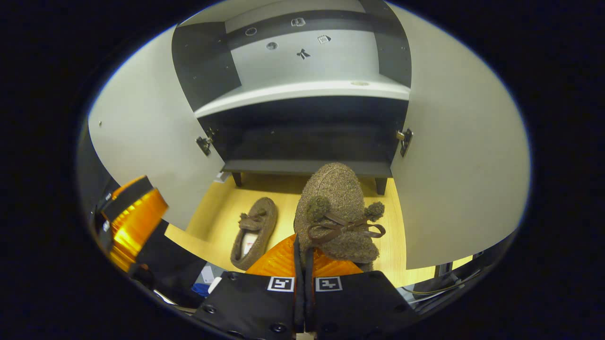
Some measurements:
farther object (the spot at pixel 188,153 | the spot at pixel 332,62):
the spot at pixel 332,62
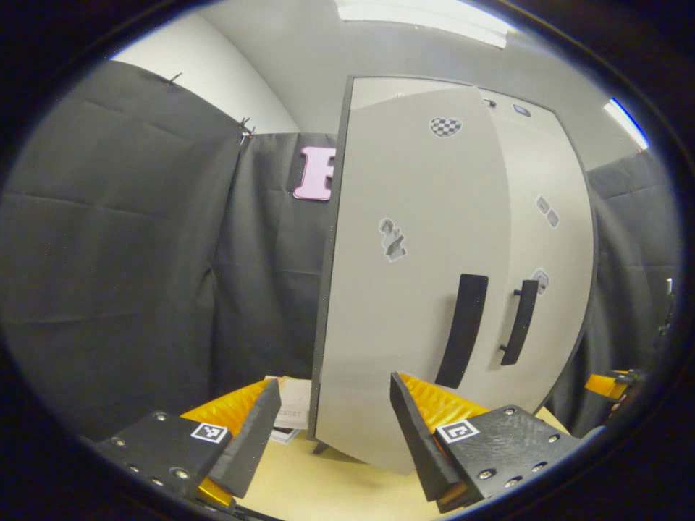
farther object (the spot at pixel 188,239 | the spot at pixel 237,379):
the spot at pixel 237,379
